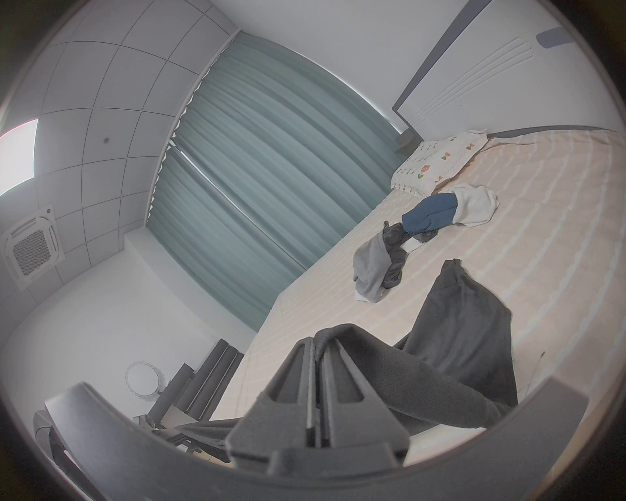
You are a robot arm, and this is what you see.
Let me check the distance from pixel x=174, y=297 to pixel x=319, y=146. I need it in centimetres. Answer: They're about 282.9 cm apart.
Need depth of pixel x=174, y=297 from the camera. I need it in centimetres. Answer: The depth is 207.8 cm.
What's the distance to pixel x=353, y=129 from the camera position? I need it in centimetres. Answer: It's about 132.1 cm away.
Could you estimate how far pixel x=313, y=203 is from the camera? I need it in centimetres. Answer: Approximately 165.0 cm.
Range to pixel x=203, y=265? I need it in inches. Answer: I'd say 90.1 in.
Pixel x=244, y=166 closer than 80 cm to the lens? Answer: Nope
